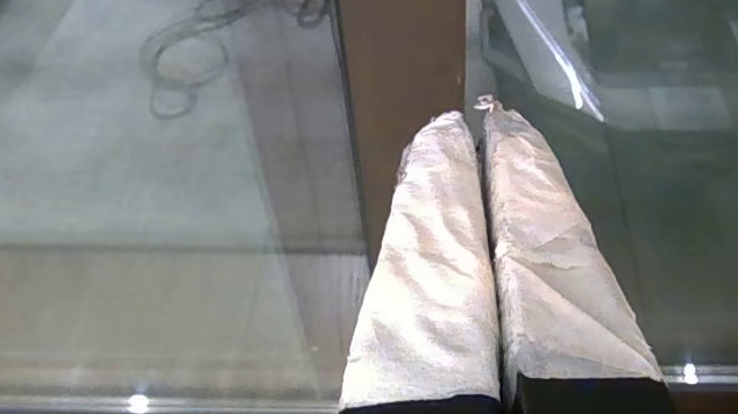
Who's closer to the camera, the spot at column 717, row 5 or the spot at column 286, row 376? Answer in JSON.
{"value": "spot at column 717, row 5"}
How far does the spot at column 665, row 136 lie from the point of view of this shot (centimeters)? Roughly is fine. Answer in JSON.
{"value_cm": 62}
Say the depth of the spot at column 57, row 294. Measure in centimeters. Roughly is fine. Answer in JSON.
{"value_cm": 83}
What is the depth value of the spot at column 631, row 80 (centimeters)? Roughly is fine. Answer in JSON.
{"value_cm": 57}
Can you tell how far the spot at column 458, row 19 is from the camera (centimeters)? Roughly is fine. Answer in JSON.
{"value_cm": 47}
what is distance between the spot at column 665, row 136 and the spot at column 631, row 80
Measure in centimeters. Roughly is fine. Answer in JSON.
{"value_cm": 8}
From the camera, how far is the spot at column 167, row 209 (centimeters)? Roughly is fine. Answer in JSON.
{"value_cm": 71}
